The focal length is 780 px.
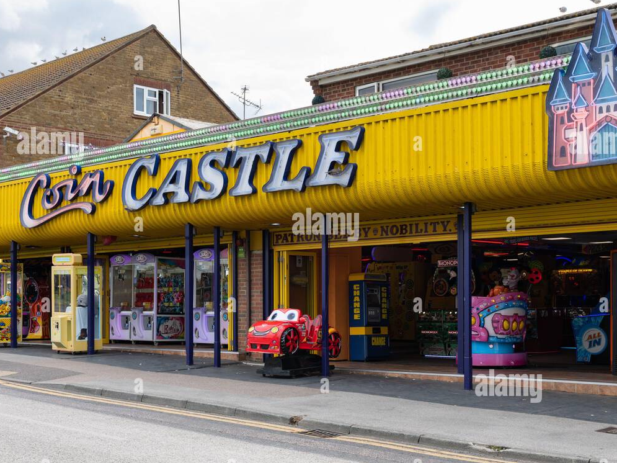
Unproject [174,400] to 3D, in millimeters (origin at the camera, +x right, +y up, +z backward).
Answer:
(-2184, -2756, -12672)

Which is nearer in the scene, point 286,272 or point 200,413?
point 200,413

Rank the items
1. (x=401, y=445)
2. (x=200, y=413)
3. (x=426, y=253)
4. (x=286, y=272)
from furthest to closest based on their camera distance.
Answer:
(x=426, y=253) → (x=286, y=272) → (x=200, y=413) → (x=401, y=445)

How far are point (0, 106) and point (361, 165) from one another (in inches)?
932

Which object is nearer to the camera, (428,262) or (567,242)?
(567,242)

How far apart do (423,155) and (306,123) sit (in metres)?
2.90

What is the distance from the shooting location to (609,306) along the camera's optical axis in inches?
662

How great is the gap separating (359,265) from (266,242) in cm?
239

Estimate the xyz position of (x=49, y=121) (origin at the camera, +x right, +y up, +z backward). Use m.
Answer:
(-10.50, 4.47, -32.02)

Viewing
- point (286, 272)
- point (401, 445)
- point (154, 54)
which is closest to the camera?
point (401, 445)

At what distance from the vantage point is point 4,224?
2248 cm

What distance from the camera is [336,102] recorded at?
14669 millimetres

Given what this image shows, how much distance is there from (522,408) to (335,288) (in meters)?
7.19

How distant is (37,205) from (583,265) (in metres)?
14.9

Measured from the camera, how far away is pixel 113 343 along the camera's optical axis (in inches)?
939

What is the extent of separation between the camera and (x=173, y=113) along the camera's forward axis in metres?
36.2

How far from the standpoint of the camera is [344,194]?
1438cm

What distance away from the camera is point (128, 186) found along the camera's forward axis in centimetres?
1831

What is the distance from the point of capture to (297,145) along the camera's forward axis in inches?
591

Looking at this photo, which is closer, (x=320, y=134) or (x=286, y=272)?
(x=320, y=134)

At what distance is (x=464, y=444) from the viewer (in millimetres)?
9243

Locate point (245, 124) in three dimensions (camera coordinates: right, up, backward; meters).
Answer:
(-1.30, 2.23, -16.32)

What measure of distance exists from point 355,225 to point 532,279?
23.5 feet
